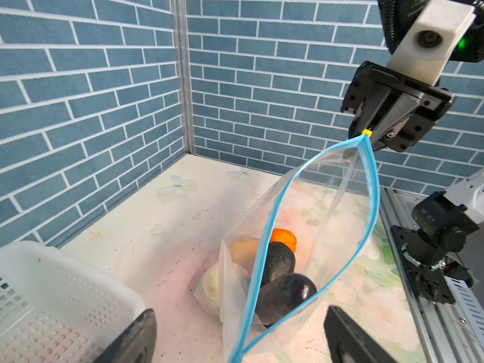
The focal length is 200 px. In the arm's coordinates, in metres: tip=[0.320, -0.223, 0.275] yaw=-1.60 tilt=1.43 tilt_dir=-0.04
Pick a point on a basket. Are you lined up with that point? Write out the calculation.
Basket: pixel (43, 308)
Going straight down, the gripper lands: below the picture
Offset right in the picture ≈ -0.309 m
Offset up in the picture ≈ 0.135 m
Picture right, in the arm's axes = (cos(yaw), sin(yaw)) = (cos(-1.60), sin(-1.60)) = (-0.029, -1.000)
Picture up, in the arm's axes = (-sin(yaw), cos(yaw)) = (1.000, -0.029)
Move = offset right * picture right + offset up * picture up = -0.309 * (-0.029, -1.000) + 0.135 * (1.000, -0.029) = (0.144, 0.305) m
Target = tip + move = (0.320, -0.223) + (0.144, 0.305) = (0.464, 0.082) m
Length of the move = sqrt(0.144^2 + 0.305^2) = 0.337 m
Lined up (within 0.02 m)? 0.337 >= 0.02, so no
